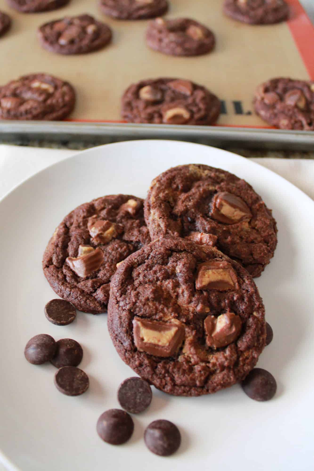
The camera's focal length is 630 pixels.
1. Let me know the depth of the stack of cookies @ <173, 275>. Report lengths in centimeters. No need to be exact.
Roughly 30 centimeters from the viewpoint.
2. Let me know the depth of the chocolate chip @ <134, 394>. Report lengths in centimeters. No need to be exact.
Roughly 28 centimeters from the viewpoint.
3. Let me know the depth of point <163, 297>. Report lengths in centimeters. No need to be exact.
Roughly 29 centimeters from the viewpoint.
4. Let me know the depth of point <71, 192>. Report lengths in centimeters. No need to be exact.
Roughly 37 centimeters from the viewpoint.
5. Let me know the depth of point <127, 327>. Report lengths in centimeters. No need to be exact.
Roughly 28 centimeters from the viewpoint.
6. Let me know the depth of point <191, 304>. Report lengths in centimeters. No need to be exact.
Roughly 29 centimeters from the viewpoint.
